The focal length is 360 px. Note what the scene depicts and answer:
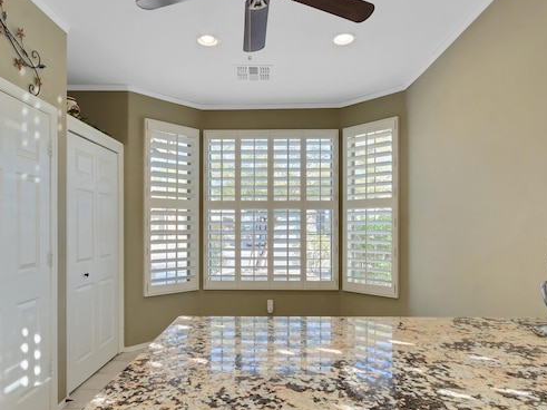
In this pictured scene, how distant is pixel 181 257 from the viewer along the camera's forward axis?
4.09 m

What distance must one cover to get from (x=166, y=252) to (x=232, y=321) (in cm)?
269

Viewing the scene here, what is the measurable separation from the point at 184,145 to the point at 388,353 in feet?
11.7

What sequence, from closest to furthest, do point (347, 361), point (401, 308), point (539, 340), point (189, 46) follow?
1. point (347, 361)
2. point (539, 340)
3. point (189, 46)
4. point (401, 308)

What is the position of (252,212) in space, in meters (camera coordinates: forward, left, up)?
(4.31, 0.26, -0.09)

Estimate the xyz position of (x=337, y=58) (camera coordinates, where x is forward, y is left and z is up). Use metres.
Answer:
(3.20, -0.55, 1.27)

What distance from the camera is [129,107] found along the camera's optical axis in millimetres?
3769

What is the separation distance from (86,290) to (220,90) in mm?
2386

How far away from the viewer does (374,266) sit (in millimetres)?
3929

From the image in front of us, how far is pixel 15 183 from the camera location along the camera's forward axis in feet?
7.01

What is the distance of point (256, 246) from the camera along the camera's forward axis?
4.30 metres

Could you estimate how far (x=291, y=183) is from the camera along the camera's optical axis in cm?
432

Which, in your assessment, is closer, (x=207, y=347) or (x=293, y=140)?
(x=207, y=347)

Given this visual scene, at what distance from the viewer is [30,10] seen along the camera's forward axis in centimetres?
232

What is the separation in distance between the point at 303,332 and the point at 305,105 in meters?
3.48

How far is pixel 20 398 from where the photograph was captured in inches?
84.0

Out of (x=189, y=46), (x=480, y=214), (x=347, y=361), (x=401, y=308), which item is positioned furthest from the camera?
(x=401, y=308)

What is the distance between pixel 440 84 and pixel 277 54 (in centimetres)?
137

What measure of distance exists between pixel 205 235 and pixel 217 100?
62.5 inches

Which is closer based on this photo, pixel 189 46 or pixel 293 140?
pixel 189 46

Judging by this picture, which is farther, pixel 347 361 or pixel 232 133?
pixel 232 133

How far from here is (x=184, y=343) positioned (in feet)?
3.93

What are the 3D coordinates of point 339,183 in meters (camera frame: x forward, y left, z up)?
(4.33, -0.78, 0.26)
